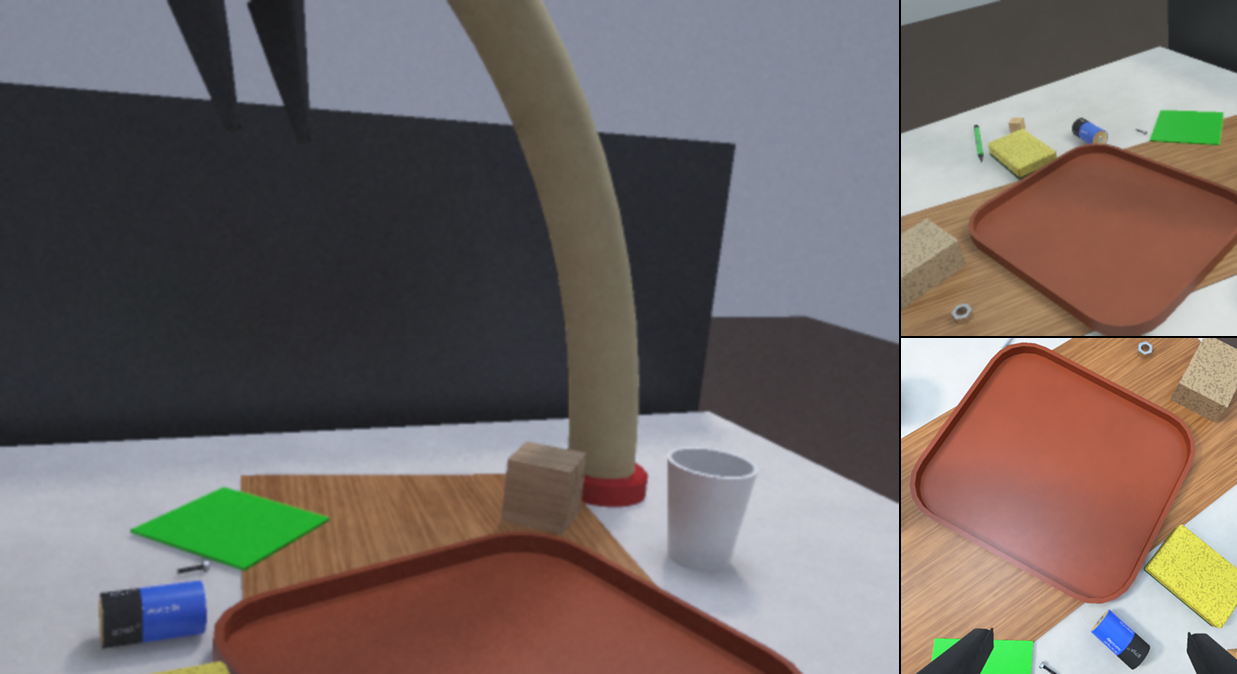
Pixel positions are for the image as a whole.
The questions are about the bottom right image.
**what depth is the surface at [1116, 453] at**
Approximately 45.9 centimetres.

**Range to the nut near [1146, 347]?**
Approximately 49.7 centimetres.

**What distance separates the battery near [1121, 639] from the camera?**
Approximately 37.9 centimetres.

**Using depth, how far is the surface at [1127, 478] from the sponge near [1198, 576]?**
Approximately 14.9 centimetres.

**What depth does the camera see the bolt near [1046, 668] at?**
Approximately 39.7 centimetres.

**Depth to the surface at [1127, 478], please.**
Approximately 45.1 centimetres.

**What depth does the camera see the tray near [1056, 471] at?**
Approximately 45.2 centimetres.

